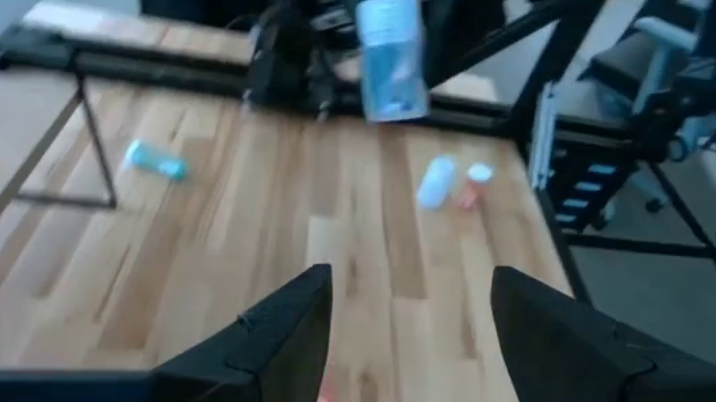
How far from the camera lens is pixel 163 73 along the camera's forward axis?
628 mm

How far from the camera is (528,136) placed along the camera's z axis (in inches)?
26.53

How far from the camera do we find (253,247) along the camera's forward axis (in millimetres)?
471

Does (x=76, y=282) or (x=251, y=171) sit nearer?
(x=76, y=282)

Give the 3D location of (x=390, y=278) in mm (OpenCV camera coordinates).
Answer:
(36, 84, 474)

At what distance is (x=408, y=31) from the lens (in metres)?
0.21

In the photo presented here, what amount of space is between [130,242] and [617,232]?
1.99 metres

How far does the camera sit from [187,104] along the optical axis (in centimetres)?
61.2

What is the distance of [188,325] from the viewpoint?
15.77 inches

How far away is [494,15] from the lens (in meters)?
0.30

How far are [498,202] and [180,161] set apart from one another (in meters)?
0.41

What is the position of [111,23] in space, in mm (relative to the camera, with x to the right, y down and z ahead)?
(-386, -278, 710)

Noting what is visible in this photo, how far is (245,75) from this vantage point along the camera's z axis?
66.4 cm

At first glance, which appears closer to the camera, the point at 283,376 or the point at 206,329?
the point at 283,376

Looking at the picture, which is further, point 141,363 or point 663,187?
point 663,187

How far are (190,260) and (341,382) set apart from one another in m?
0.19

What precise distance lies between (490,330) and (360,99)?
1.224ft

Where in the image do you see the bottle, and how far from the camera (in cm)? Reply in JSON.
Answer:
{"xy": [391, 58], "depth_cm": 21.3}
